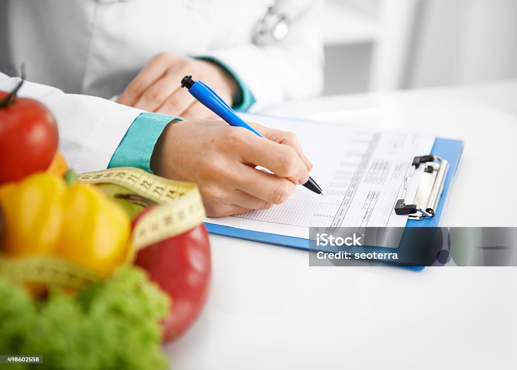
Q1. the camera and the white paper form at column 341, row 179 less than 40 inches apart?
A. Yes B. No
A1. A.

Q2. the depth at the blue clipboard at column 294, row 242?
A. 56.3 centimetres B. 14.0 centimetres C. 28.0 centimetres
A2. A.

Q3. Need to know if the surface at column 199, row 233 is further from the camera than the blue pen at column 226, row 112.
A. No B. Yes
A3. A.

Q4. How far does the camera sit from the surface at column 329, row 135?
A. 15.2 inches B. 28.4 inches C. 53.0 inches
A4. B.

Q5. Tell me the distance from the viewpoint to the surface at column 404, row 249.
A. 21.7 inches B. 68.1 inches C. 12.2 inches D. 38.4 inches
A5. A.

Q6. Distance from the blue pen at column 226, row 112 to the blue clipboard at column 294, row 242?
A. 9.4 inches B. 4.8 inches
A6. B.

